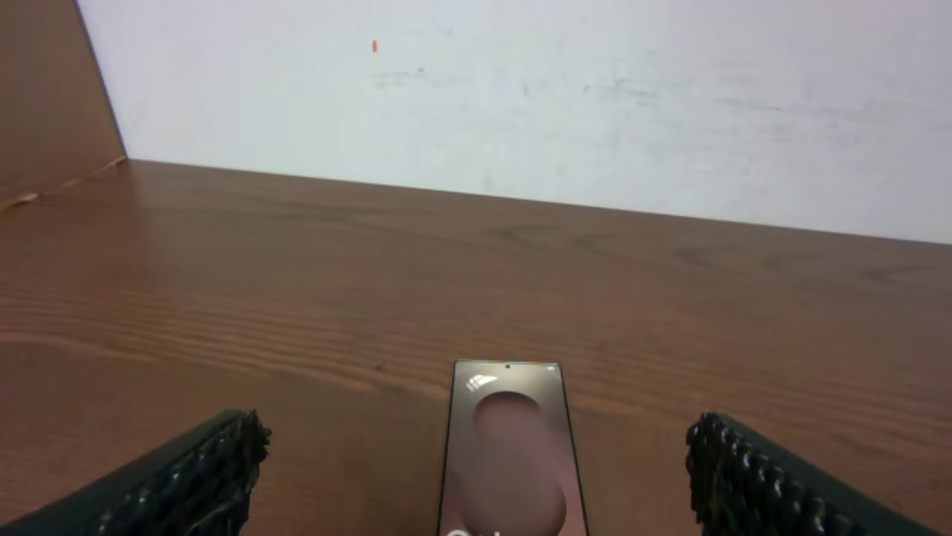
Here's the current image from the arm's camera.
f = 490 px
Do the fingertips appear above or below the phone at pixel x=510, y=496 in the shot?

above

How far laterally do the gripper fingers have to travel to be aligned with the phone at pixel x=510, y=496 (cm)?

1.7 right

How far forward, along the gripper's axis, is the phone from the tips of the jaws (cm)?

11.0

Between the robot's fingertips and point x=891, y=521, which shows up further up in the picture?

the robot's fingertips

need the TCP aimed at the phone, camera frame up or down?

down

